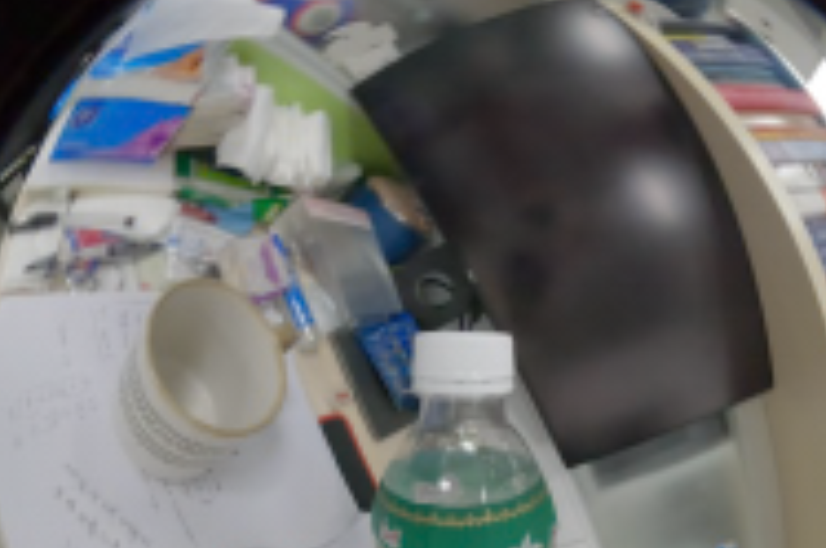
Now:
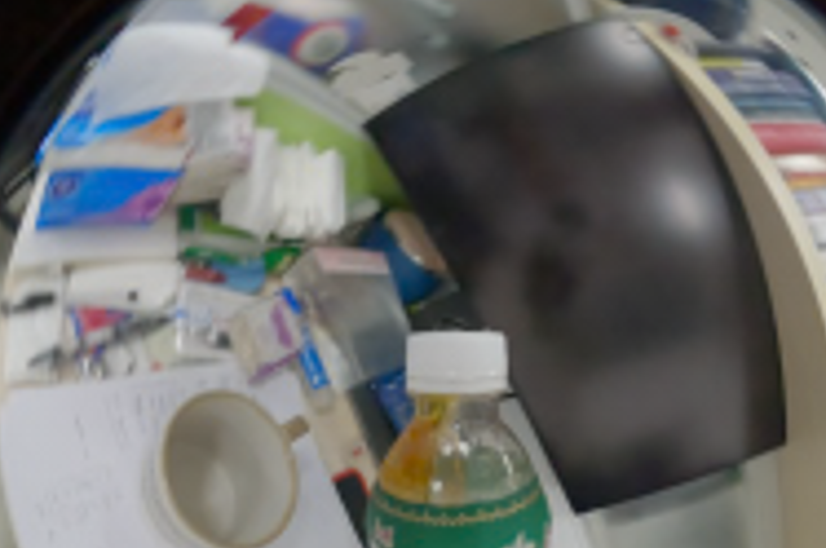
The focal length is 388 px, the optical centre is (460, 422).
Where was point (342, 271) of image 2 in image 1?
[328, 219]
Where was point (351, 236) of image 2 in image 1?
[334, 196]
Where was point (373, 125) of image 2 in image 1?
[360, 90]
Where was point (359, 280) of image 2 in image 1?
[345, 231]
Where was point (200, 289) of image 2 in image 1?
[193, 223]
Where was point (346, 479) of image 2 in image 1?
[332, 422]
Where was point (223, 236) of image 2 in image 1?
[215, 183]
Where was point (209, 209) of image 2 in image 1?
[204, 157]
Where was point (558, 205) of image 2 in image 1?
[537, 154]
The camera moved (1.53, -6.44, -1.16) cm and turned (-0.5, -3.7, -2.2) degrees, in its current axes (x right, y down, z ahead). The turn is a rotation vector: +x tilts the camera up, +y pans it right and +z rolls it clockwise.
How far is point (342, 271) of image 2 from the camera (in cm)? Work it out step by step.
Same point in image 1: (328, 219)
Lens distortion: too large to triangulate
Depth by eye: about 36.8 cm
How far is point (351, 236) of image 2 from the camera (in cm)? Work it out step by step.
Same point in image 1: (334, 196)
Lens distortion: too large to triangulate
Depth by eye: about 46.1 cm
